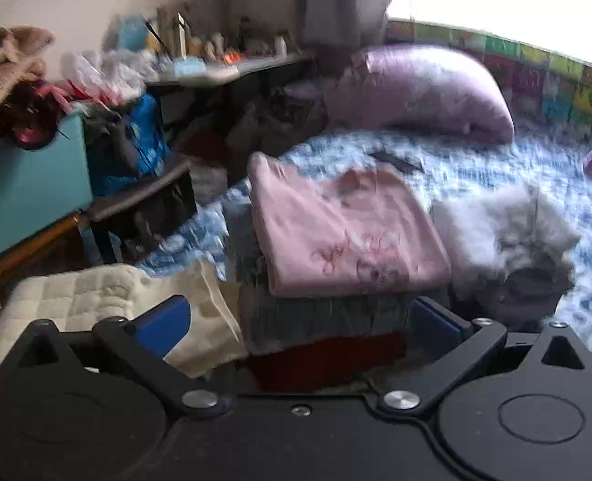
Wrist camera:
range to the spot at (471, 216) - 39.3 cm
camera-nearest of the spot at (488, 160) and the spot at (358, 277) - the spot at (358, 277)
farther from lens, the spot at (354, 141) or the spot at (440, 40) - the spot at (440, 40)
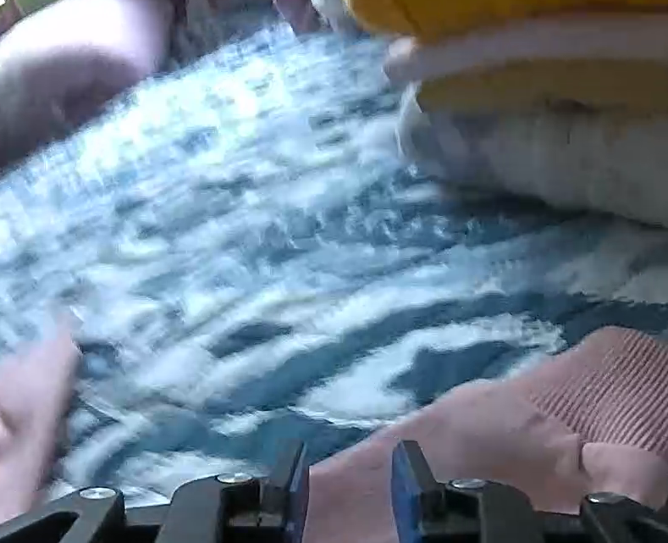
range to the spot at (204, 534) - 7.6 cm
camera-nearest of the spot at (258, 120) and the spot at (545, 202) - the spot at (545, 202)
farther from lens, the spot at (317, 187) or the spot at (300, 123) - the spot at (300, 123)
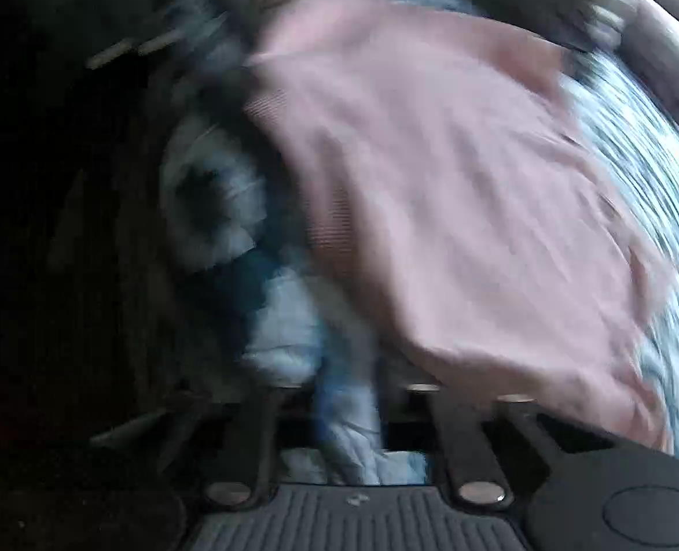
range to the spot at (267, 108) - 21.5 cm
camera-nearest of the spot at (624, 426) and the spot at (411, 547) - the spot at (411, 547)
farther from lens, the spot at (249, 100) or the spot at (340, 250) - the spot at (249, 100)
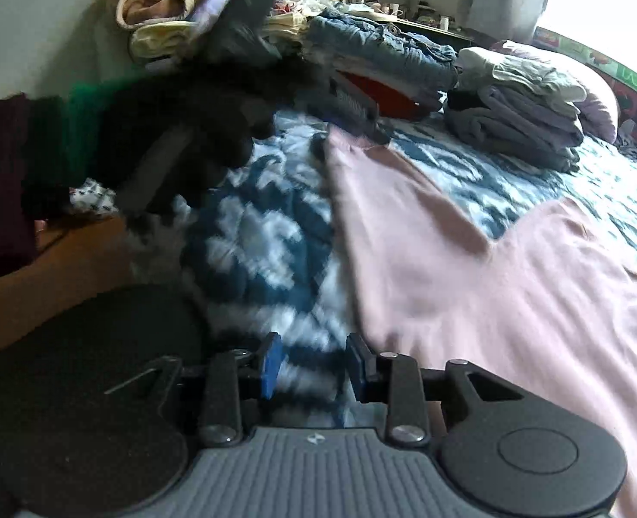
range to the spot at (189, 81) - 16.3 cm
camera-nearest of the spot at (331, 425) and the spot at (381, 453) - the spot at (381, 453)
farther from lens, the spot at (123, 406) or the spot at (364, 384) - the spot at (364, 384)
